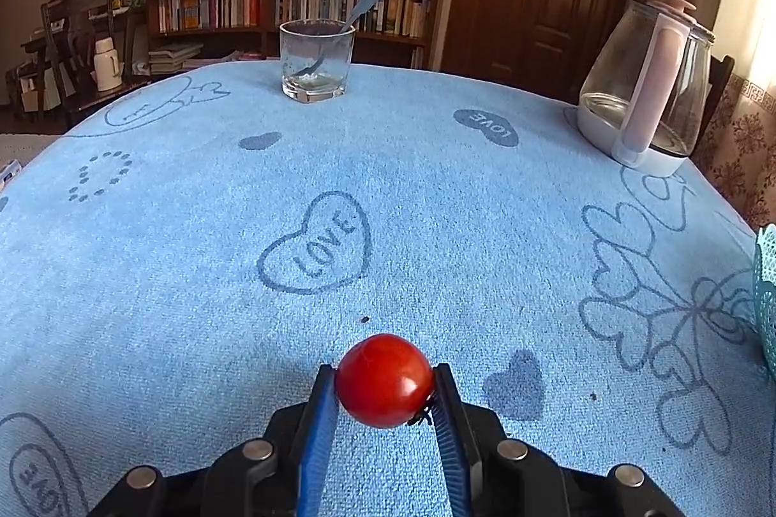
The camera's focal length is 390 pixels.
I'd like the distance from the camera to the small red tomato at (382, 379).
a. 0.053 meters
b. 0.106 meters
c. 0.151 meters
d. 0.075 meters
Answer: b.
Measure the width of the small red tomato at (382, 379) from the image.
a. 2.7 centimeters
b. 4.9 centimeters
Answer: a.
